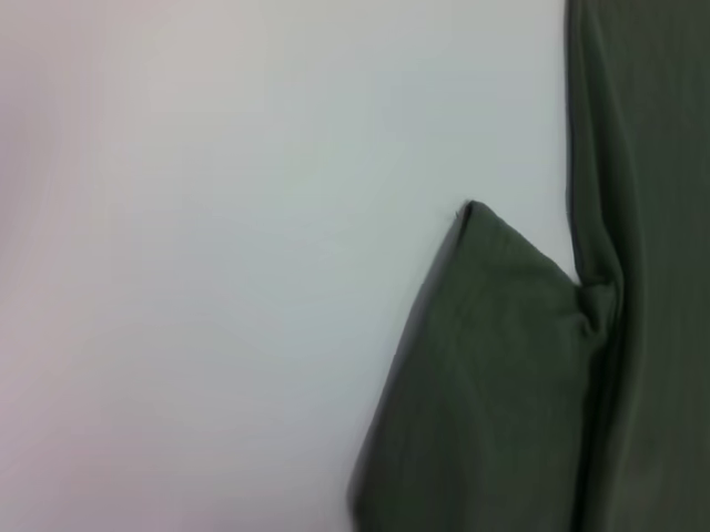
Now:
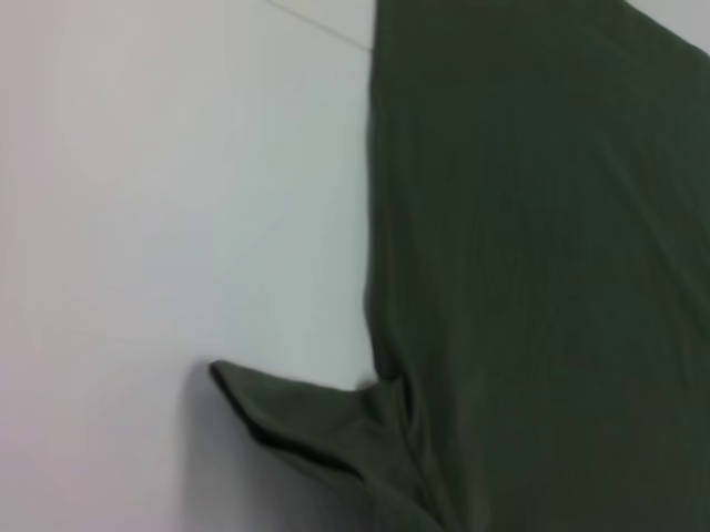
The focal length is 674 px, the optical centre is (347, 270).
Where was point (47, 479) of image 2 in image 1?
[234, 203]
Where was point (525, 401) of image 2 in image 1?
[663, 337]
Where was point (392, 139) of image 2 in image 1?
[587, 32]
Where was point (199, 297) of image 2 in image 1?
[398, 95]
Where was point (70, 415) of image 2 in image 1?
[266, 150]
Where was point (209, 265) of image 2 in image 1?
[412, 68]
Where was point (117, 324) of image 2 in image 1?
[322, 82]
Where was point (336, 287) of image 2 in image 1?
[518, 148]
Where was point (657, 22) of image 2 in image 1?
out of view
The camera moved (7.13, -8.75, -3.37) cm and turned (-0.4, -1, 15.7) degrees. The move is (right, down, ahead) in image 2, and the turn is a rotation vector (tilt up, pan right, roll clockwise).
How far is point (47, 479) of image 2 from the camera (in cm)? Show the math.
Same point in image 1: (234, 203)
Lens distortion: small
With the camera's turn undone = (234, 203) rotated by (0.4, 1, -15.7) degrees = (231, 230)
Parallax in y = 230 − 479 = -249 px
Pixels from centre = 230 − 270 = -40 px
Depth = (focal length × move down − pixels from centre × move ahead) ÷ parallax = (674 × (-8.75) − (-40) × (-3.37)) ÷ (-249) = (-5897.5 − 134.8) ÷ (-249) = -6032.3 ÷ (-249) = 24.2 cm
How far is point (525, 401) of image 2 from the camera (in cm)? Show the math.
Same point in image 1: (663, 337)
Lens distortion: small
With the camera's turn undone = (663, 337) rotated by (0.4, 1, -15.7) degrees = (683, 243)
Parallax in x = 683 − 525 = 158 px
Pixels from centre = 683 − 347 = 336 px
Depth = (focal length × move right − pixels from centre × move ahead) ÷ parallax = (674 × 7.13 − 336 × (-3.37)) ÷ 158 = (4805.62 − (-1132.32)) ÷ 158 = 5937.94 ÷ 158 = 37.6 cm
